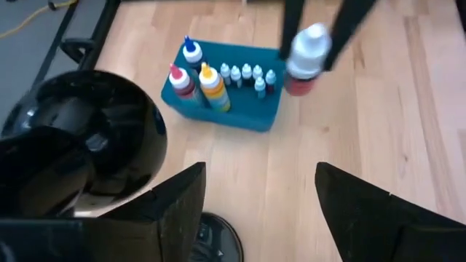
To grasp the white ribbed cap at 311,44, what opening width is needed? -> 1.5 cm
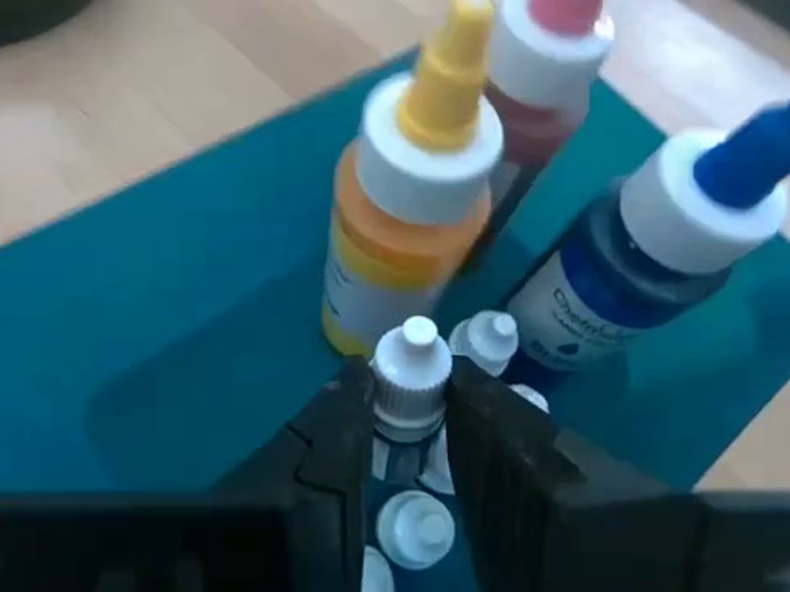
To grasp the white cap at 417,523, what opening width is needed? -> 1.7 cm
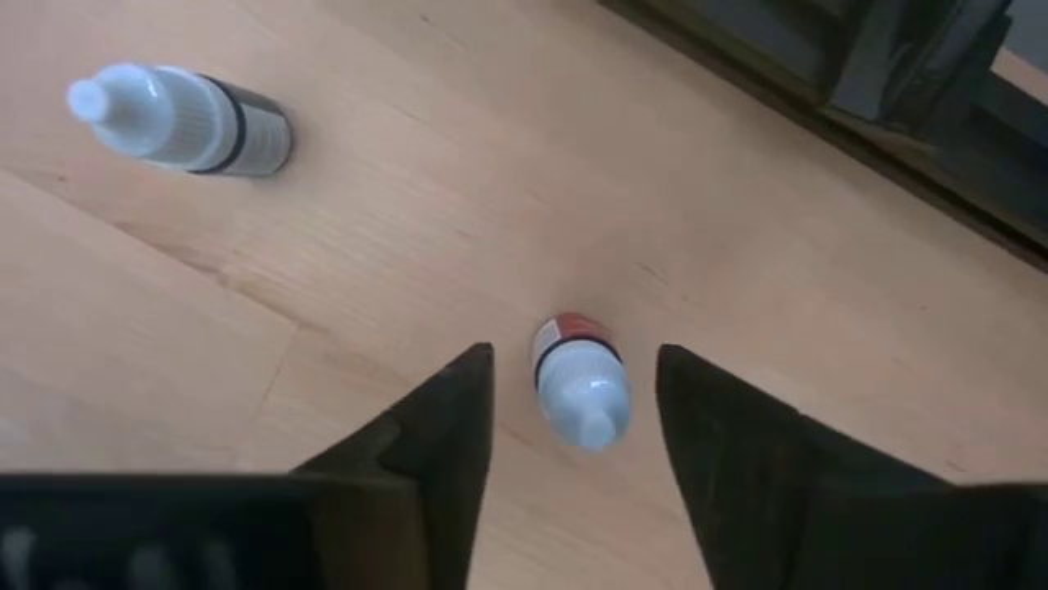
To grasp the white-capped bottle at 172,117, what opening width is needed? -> 1.6 cm
